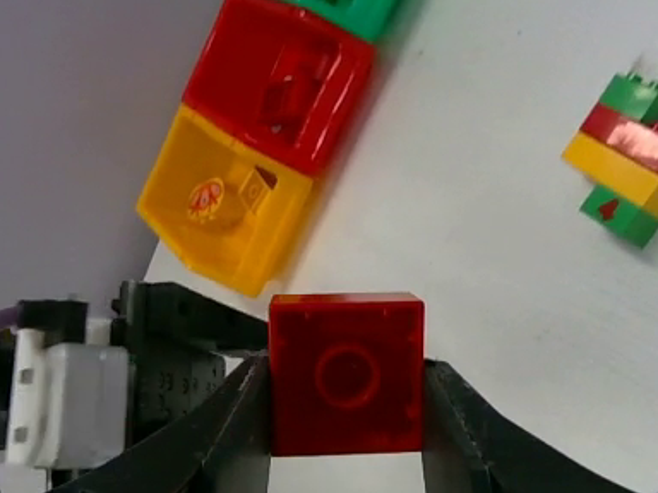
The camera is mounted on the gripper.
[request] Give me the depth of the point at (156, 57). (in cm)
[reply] Roughly 78 cm.
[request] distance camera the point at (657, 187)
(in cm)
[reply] Roughly 36 cm.
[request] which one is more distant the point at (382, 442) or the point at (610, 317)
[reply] The point at (610, 317) is further away.
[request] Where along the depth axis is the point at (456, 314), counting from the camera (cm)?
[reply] The point at (456, 314) sits about 47 cm away.
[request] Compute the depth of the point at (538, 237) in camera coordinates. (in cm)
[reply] 44 cm, roughly.
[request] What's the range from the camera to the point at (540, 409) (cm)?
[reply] 41 cm or so.
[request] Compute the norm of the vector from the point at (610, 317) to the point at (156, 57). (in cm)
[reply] Around 59 cm, point to point.
